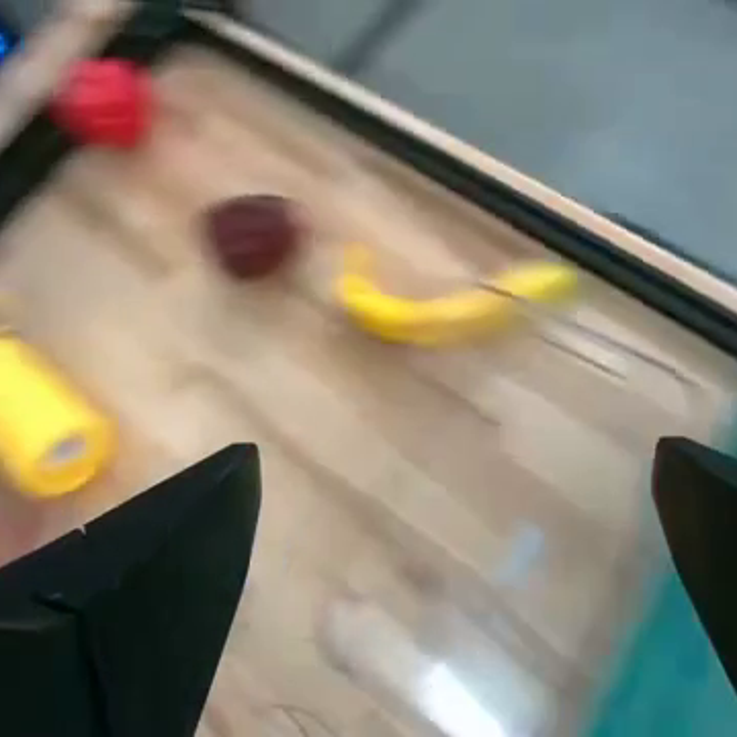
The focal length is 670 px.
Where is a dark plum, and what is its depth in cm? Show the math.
Location: (250, 232)
Edges: (215, 250), (295, 218)
Apparent span = sqrt((295 - 215)^2 + (250 - 218)^2) = 86 px
Actual span ≈ 6.6 cm
Distance from the camera = focal length * actual span / apparent span = 670 * 6.6 / 86 = 51.4 cm
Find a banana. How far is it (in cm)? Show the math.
Location: (443, 301)
Edges: (334, 292), (558, 310)
Apparent span = sqrt((558 - 334)^2 + (310 - 292)^2) = 225 px
Actual span ≈ 16.3 cm
Distance from the camera = focal length * actual span / apparent span = 670 * 16.3 / 225 = 48.5 cm
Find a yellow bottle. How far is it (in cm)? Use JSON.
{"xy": [17, 410], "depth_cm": 48.9}
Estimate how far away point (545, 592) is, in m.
0.412
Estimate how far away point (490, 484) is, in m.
0.444
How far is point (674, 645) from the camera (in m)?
0.379
